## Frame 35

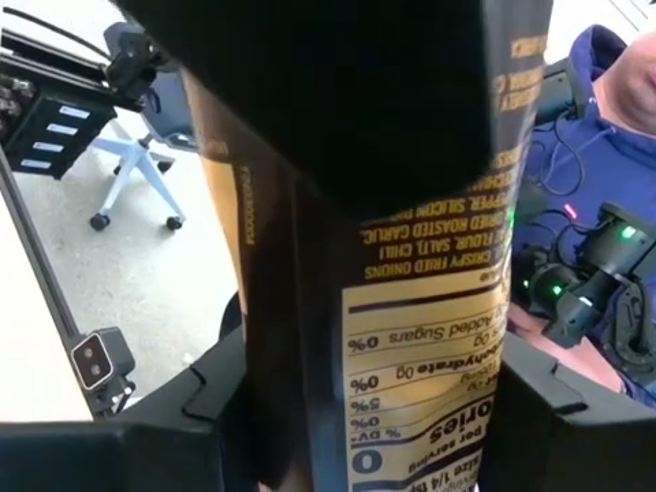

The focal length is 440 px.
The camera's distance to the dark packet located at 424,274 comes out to 6.0cm.
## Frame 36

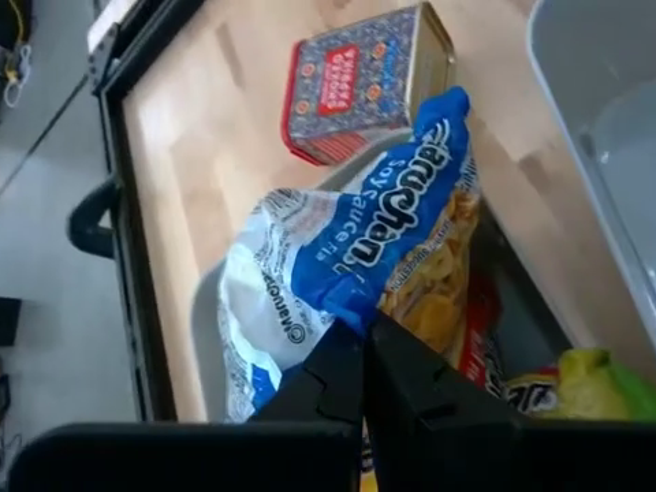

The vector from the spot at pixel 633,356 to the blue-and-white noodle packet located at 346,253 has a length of 13.4cm.
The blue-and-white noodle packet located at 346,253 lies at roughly 11.0cm from the camera.
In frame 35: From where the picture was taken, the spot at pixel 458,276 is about 6.1cm away.
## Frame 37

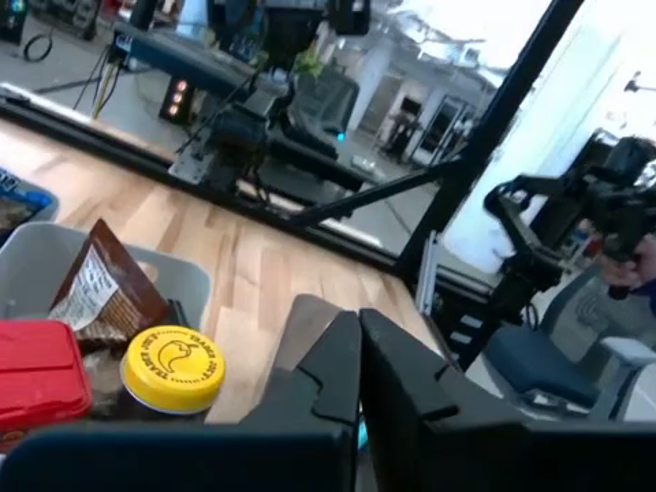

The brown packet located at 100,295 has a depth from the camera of 25.2cm.
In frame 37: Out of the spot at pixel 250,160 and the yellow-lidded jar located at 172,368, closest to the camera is the yellow-lidded jar located at 172,368.
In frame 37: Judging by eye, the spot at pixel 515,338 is 180.0cm from the camera.
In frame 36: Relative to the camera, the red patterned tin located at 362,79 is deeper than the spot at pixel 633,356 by 5.1cm.
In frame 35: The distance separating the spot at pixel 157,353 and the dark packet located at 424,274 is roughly 163.1cm.
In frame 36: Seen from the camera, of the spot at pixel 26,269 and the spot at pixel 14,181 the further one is the spot at pixel 14,181.
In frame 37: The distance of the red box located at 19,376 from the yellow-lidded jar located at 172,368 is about 6.3cm.
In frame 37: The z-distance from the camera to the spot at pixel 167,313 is 24.1cm.
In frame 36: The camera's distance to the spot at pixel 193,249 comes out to 34.2cm.
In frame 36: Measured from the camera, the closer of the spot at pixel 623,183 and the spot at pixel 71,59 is the spot at pixel 623,183.
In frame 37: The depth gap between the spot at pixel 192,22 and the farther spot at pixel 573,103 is 285.3cm.
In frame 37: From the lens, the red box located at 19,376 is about 18.5cm away.
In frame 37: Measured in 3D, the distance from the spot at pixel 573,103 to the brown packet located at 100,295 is 484.8cm.
